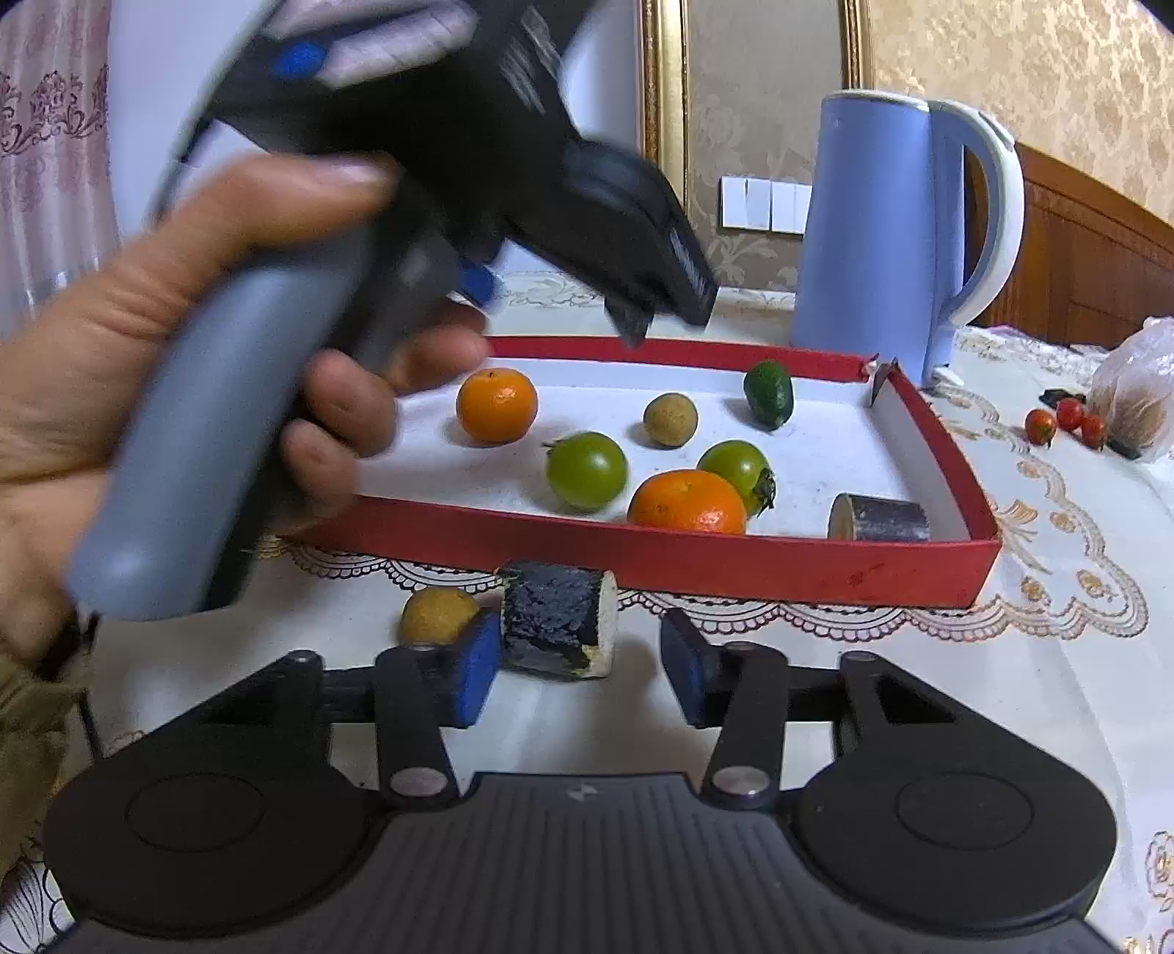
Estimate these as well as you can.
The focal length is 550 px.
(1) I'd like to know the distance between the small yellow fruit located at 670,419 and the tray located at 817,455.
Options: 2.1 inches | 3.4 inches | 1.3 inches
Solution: 3.4 inches
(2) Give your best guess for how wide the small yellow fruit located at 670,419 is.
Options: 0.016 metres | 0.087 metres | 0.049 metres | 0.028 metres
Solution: 0.028 metres
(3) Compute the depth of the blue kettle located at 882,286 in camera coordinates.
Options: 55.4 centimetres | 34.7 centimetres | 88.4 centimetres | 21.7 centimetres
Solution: 34.7 centimetres
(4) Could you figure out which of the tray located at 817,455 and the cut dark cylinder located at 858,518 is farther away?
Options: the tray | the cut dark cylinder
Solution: the tray
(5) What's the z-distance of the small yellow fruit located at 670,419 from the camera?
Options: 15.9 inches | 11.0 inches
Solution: 11.0 inches
